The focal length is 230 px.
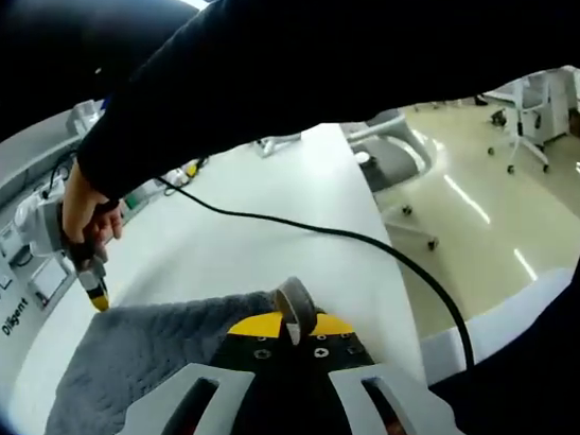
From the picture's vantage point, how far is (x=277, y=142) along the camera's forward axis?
0.572m

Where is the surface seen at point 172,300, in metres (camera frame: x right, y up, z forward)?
(-0.122, -0.087, 0.200)

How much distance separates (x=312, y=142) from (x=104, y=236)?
0.426 metres

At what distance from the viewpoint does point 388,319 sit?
98 mm

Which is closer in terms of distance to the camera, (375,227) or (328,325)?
(328,325)

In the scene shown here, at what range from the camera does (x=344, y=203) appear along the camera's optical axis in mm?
212

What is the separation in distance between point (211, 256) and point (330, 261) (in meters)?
0.149

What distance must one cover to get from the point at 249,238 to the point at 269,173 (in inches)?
7.97

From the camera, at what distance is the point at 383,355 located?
84mm

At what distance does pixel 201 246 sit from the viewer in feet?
0.915

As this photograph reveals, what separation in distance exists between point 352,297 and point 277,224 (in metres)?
0.132

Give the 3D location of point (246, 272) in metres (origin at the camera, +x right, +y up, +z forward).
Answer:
(-0.038, -0.048, 0.190)

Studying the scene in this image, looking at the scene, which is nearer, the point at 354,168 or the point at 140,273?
the point at 354,168

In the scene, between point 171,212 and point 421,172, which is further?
point 421,172

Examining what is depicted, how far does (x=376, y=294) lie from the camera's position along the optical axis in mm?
116

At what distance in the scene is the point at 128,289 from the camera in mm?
276

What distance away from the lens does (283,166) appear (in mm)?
413
